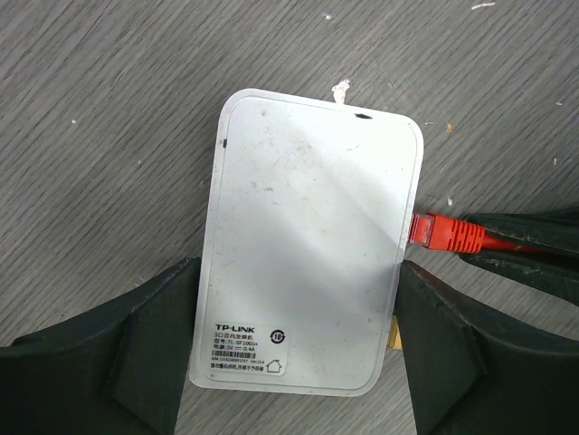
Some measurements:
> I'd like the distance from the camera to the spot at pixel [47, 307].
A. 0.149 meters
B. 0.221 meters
A.
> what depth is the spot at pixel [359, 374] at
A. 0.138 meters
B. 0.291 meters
A.
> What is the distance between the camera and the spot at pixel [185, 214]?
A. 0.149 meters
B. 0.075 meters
A.
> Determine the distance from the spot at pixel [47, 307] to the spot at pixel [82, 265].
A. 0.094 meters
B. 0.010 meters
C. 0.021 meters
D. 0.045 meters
C.
